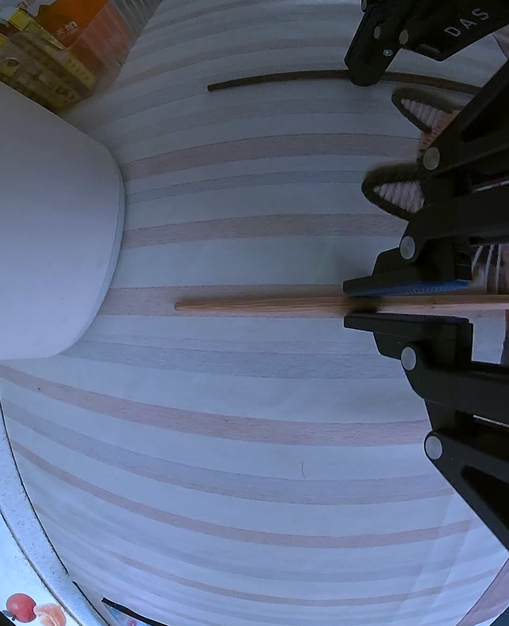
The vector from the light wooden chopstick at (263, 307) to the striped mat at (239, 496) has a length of eleven centimetres.
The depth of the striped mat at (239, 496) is fourteen centimetres.
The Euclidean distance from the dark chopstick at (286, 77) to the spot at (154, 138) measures nine centimetres.
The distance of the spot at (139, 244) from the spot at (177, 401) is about nine centimetres.
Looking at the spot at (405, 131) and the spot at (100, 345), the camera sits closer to the spot at (405, 131).
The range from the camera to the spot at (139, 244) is fifteen centimetres.
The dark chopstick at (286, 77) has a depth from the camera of fourteen centimetres.
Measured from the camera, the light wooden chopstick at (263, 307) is fourteen centimetres away.
